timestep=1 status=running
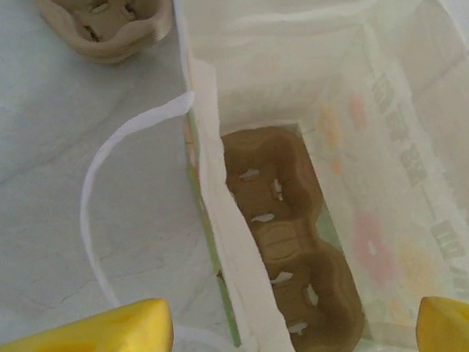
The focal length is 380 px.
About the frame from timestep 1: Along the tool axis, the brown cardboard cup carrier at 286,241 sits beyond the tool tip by 218 mm.
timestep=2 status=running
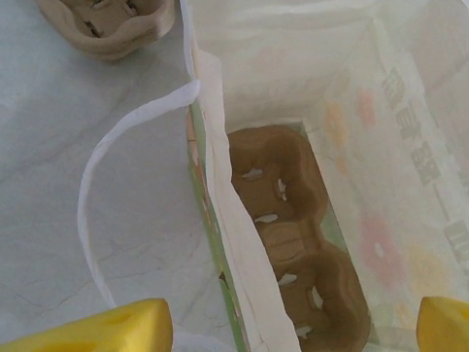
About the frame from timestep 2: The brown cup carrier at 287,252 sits 246 mm from the gripper's fingertips.
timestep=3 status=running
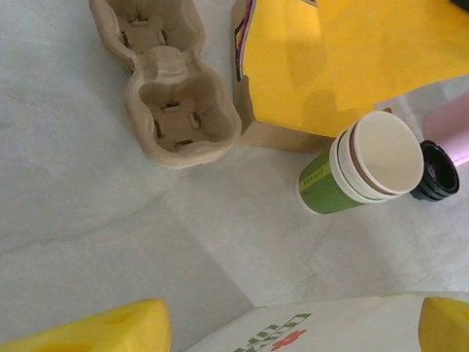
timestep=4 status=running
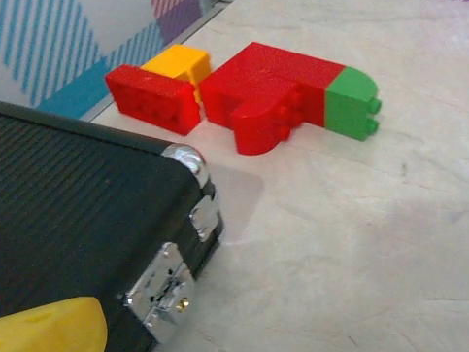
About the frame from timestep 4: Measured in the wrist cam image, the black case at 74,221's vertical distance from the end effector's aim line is 1 mm up.
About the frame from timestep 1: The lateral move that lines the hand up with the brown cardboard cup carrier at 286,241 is 4 mm left.
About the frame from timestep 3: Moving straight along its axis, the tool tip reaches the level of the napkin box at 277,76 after 411 mm.
